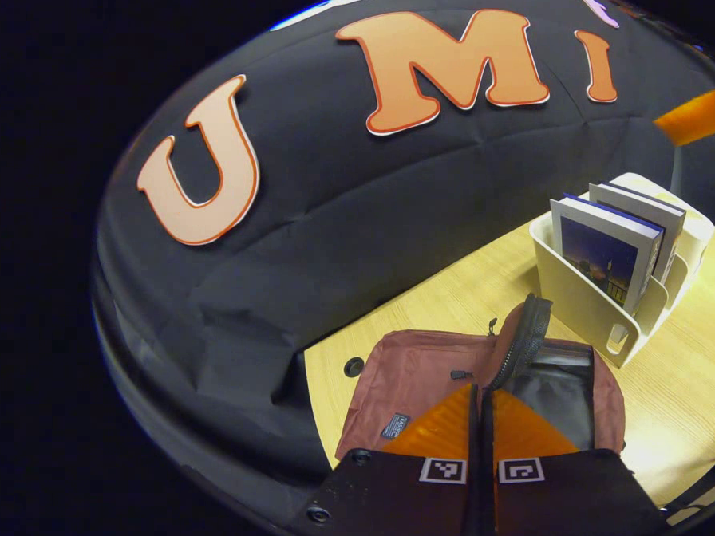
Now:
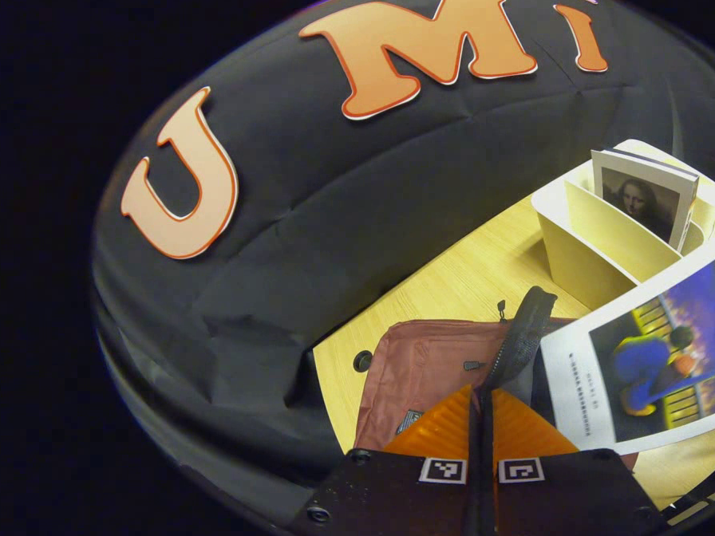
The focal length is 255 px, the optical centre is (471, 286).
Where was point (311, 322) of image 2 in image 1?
[306, 325]
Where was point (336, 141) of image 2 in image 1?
[357, 152]
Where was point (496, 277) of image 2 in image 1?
[490, 298]
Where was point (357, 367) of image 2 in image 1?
[347, 372]
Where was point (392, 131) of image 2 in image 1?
[408, 151]
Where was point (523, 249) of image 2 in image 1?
[517, 273]
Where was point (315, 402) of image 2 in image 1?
[302, 402]
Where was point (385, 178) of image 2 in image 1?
[396, 194]
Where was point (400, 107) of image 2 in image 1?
[420, 127]
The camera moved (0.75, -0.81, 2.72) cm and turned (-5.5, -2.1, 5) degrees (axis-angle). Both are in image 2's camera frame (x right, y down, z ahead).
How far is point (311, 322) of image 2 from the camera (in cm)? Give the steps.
Same point in image 1: (306, 325)
Lens distortion: too large to triangulate
Depth ~ 46.9 cm
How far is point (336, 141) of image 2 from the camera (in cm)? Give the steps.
Same point in image 1: (357, 152)
Lens distortion: too large to triangulate
Depth ~ 26.1 cm
